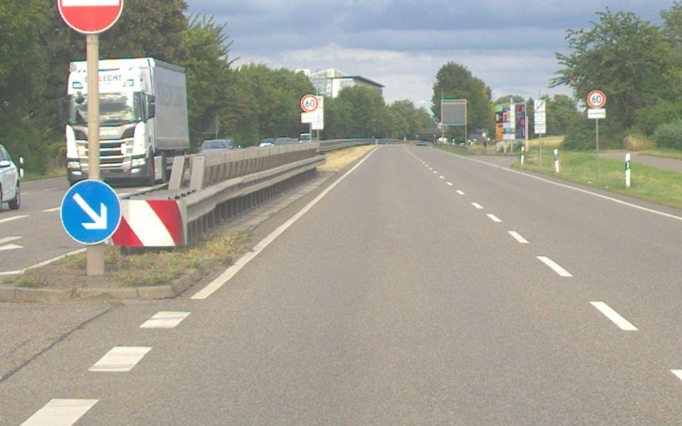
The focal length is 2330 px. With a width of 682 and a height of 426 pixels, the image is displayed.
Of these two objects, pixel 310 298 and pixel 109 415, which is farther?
pixel 310 298

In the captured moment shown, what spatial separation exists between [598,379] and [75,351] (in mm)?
3728

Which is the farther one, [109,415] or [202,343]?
[202,343]

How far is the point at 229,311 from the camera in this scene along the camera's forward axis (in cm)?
1958

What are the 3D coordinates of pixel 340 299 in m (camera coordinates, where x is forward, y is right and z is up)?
(21.31, 0.00, -0.78)

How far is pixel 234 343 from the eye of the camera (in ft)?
55.5

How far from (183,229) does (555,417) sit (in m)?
13.1

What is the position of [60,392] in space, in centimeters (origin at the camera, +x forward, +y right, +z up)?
(1378, -165, -105)

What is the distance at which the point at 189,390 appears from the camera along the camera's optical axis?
14.0m

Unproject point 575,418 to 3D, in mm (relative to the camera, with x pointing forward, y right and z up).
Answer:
(12660, 1274, -1110)

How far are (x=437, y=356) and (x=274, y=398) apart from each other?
2745mm

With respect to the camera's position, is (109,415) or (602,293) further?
(602,293)

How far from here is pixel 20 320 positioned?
1878 centimetres

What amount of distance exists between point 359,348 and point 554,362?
1492 mm

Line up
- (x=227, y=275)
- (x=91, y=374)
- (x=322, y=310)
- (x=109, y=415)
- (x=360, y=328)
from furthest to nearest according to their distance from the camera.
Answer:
(x=227, y=275)
(x=322, y=310)
(x=360, y=328)
(x=91, y=374)
(x=109, y=415)

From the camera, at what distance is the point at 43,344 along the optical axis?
16699 mm

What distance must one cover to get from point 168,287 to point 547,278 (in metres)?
5.49

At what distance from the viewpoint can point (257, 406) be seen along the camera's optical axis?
43.3 ft

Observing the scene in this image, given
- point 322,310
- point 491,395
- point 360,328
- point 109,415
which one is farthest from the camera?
point 322,310

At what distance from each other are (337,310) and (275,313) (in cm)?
62

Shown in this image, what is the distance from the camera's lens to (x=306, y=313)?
19.6 metres

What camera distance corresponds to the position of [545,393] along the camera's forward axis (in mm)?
13882

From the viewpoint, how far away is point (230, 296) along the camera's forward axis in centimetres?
2125
